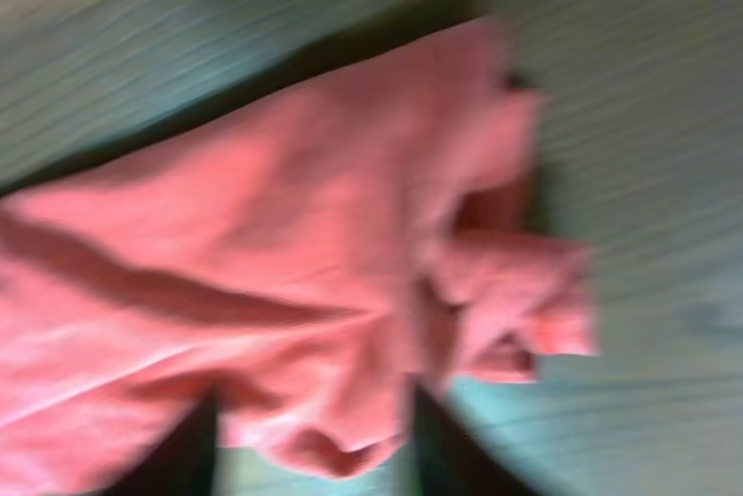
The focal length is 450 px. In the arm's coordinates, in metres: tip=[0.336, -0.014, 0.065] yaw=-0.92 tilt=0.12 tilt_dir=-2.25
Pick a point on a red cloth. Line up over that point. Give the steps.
Red cloth: pixel (253, 262)
Spot straight below the gripper: (307, 253)
Error right in the image ≈ -0.018 m
Error up in the image ≈ -0.005 m
Image right, in the arm's axes = (cos(yaw), sin(yaw)) = (cos(-0.92), sin(-0.92)) = (0.606, -0.796)
Image up, in the arm's axes = (-sin(yaw), cos(yaw)) = (0.796, 0.606)
Move = error right × image right + error up × image up = -0.018 × (0.606, -0.796) + (-0.005) × (0.796, 0.606) = (-0.015, 0.011) m
New position = tip + move = (0.336, -0.014) + (-0.015, 0.011) = (0.321, -0.003) m
Distance to move = √((-0.015)² + 0.011²) = 0.019 m
Lined up before the move (within 0.02 m)? 0.019 < 0.02, so yes
